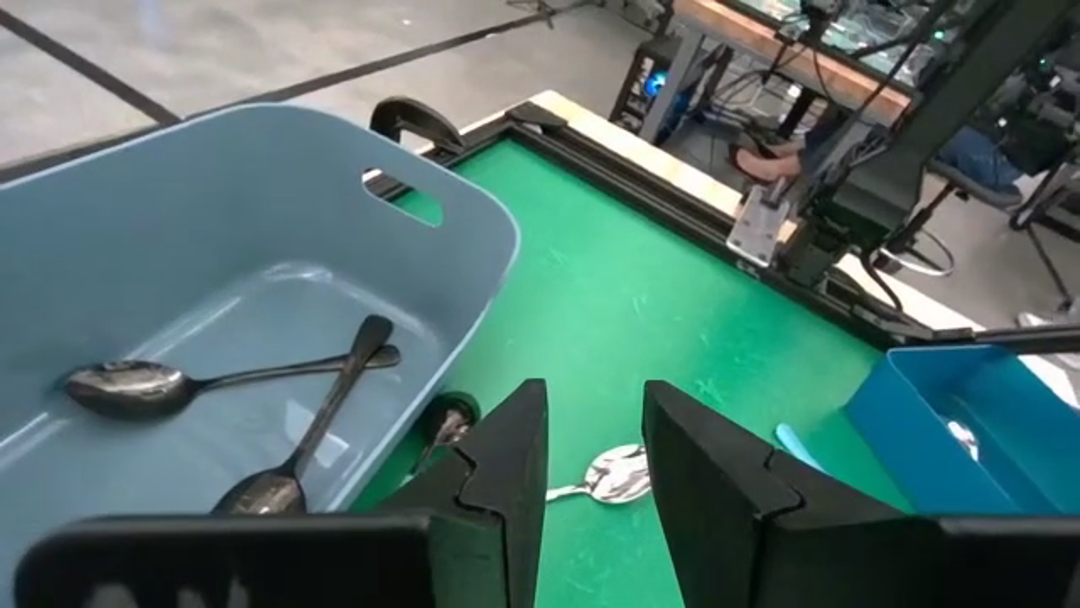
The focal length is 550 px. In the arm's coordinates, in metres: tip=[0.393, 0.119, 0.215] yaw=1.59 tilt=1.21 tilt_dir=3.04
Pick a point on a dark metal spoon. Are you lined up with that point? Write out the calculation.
Dark metal spoon: pixel (129, 390)
Spot straight below the gripper: below the image
Gap right in the image ≈ -0.169 m
Gap up in the image ≈ 0.102 m
Image right, in the arm's axes = (cos(yaw), sin(yaw)) = (cos(1.59), sin(1.59)) = (-0.019, 1.000)
Image up, in the arm's axes = (-sin(yaw), cos(yaw)) = (-1.000, -0.019)
Move = gap right × image right + gap up × image up = -0.169 × (-0.019, 1.000) + 0.102 × (-1.000, -0.019) = (-0.099, -0.171) m
Goal = tip + move = (0.393, 0.119) + (-0.099, -0.171) = (0.294, -0.052) m
Length of the move = √((-0.099)² + (-0.171)²) = 0.198 m
Lined up (within 0.02 m)? 0.198 ≥ 0.02, so no
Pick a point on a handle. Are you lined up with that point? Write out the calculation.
Handle: pixel (373, 335)
Spot straight below the gripper: below the image
Gap right in the image ≈ -0.067 m
Gap up in the image ≈ 0.188 m
Image right, in the arm's axes = (cos(yaw), sin(yaw)) = (cos(1.59), sin(1.59)) = (-0.019, 1.000)
Image up, in the arm's axes = (-sin(yaw), cos(yaw)) = (-1.000, -0.019)
Move = gap right × image right + gap up × image up = -0.067 × (-0.019, 1.000) + 0.188 × (-1.000, -0.019) = (-0.187, -0.071) m
Goal = tip + move = (0.393, 0.119) + (-0.187, -0.071) = (0.206, 0.048) m
Length of the move = √((-0.187)² + (-0.071)²) = 0.200 m
Lined up (within 0.02 m)? 0.200 ≥ 0.02, so no
